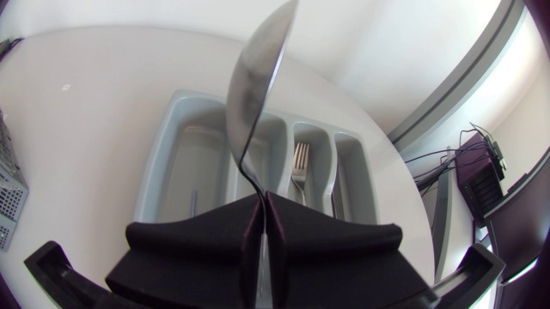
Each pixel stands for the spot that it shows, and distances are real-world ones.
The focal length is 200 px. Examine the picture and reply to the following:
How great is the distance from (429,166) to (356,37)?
2.649 ft

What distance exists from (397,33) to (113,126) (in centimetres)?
69.2

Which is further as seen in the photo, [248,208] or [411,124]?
[411,124]

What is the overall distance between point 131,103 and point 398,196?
1.731ft

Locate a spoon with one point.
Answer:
[253,86]

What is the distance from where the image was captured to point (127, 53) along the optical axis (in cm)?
30.8

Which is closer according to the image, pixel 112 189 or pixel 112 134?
pixel 112 189

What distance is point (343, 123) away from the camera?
0.397 metres

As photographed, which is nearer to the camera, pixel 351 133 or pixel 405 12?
pixel 351 133

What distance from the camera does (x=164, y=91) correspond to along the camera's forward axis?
0.287 meters

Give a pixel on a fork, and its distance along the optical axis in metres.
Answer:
(300, 163), 0.280 metres

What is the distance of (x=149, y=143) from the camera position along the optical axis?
0.230m

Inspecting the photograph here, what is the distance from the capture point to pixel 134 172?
20.2cm

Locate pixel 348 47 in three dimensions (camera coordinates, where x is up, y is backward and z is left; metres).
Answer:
(0.274, -0.469, -0.229)

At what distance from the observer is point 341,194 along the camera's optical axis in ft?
0.925

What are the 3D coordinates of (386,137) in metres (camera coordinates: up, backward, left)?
(0.018, -0.436, -0.305)

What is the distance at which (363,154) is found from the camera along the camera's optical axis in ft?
0.896

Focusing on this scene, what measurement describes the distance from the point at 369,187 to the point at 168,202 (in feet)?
0.867

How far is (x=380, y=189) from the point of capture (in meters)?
0.326
